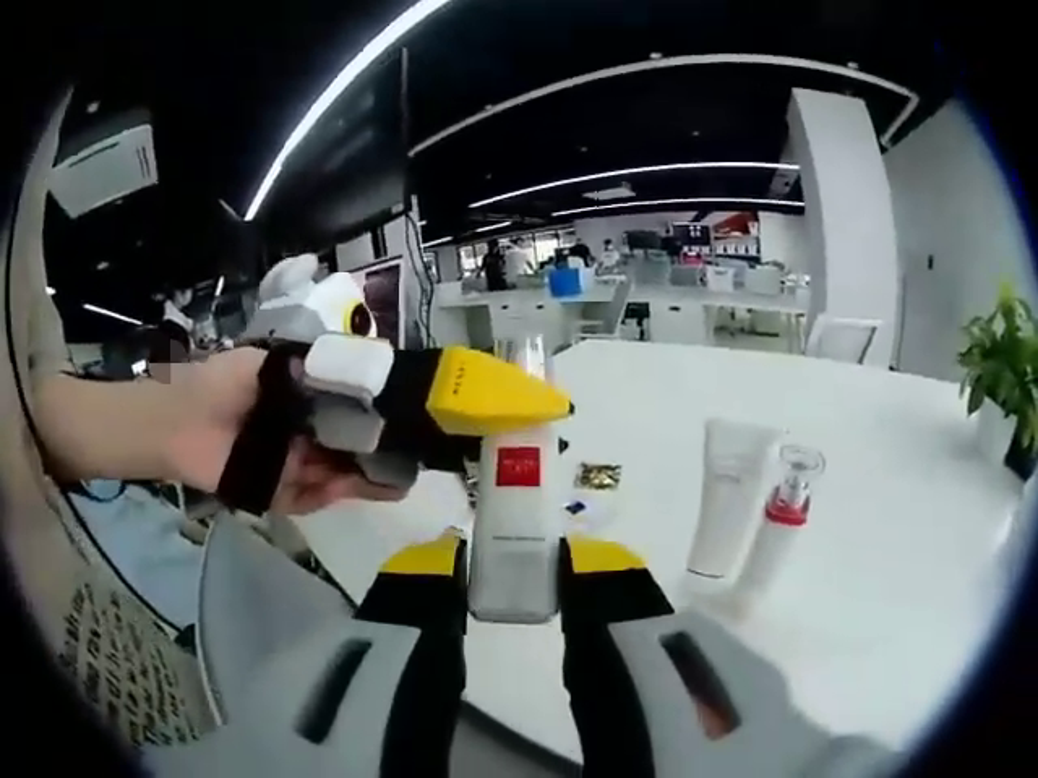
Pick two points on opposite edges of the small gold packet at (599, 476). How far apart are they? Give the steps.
Actual size ≈ 6.6 cm
Edge pixels: (576, 475), (620, 478)
Size in the image = √((620 - 576)² + (478 - 475)²) = 44 px
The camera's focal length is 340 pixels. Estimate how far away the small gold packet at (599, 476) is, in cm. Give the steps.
Depth = focal length × actual size / size in the image = 340 × 6.6 / 44 = 51.0 cm
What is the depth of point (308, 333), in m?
0.149
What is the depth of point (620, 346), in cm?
118.6
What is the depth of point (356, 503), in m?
0.484
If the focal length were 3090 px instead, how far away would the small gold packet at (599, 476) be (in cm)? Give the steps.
Depth = focal length × actual size / size in the image = 3090 × 6.6 / 44 = 463.5 cm
